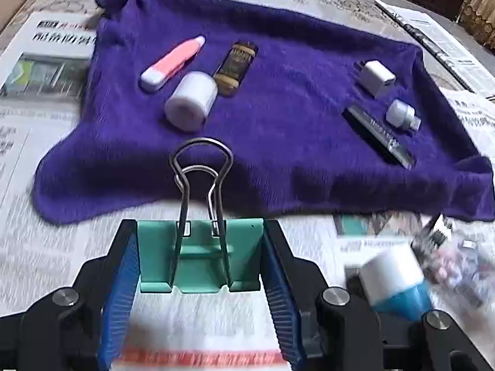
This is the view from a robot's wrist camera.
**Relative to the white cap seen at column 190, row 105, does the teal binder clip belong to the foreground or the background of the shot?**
the foreground

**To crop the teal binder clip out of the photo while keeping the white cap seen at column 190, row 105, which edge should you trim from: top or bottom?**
bottom

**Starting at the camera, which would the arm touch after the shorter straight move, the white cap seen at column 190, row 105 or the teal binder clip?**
the teal binder clip

